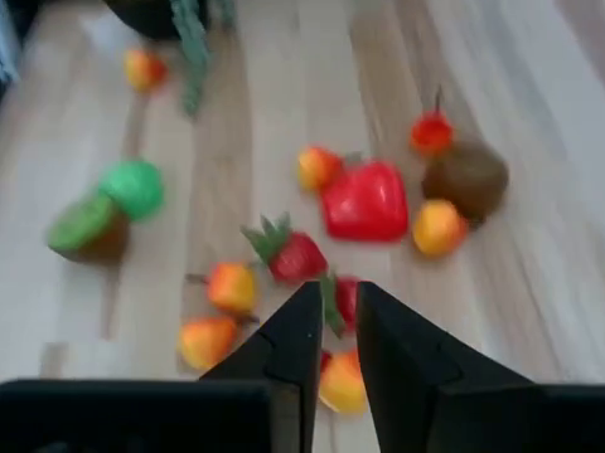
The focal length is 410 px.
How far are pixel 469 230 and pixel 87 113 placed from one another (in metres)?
0.325

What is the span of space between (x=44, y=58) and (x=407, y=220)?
0.388 m

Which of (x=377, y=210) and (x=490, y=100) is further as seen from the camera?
(x=490, y=100)

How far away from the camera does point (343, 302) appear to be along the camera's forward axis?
21.9 centimetres

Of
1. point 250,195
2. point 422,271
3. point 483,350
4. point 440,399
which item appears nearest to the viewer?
point 440,399

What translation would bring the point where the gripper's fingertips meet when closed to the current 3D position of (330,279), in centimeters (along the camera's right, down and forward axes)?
(0.6, 1.1, 12.1)

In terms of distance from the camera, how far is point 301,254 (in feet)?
0.785

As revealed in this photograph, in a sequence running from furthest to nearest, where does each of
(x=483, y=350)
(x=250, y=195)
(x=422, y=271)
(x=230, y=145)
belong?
1. (x=230, y=145)
2. (x=250, y=195)
3. (x=422, y=271)
4. (x=483, y=350)

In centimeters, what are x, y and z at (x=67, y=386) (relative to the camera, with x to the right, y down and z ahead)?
(-2.0, 1.4, 3.5)

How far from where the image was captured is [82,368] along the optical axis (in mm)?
246

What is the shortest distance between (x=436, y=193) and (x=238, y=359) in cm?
22.1

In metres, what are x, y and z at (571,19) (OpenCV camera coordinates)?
(0.223, -0.172, 0.337)

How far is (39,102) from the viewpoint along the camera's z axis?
37.0cm

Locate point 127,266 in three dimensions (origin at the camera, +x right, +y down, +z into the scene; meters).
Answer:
(-0.119, 0.027, 0.277)

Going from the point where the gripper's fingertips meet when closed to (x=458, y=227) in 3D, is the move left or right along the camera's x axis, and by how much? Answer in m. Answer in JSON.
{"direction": "right", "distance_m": 0.080}

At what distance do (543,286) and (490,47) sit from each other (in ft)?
0.679

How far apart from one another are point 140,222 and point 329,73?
193mm

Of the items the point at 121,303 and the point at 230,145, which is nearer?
the point at 121,303

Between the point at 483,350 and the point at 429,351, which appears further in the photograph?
the point at 483,350

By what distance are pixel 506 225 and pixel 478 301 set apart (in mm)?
55

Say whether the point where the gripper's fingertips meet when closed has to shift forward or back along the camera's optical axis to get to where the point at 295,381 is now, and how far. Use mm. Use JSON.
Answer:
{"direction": "back", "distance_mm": 53}

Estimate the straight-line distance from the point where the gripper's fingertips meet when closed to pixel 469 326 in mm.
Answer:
153

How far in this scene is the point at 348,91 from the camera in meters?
0.329

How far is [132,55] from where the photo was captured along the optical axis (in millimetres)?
342

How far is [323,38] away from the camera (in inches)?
14.32

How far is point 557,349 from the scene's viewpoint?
219 millimetres

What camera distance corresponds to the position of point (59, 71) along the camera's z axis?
0.388 metres
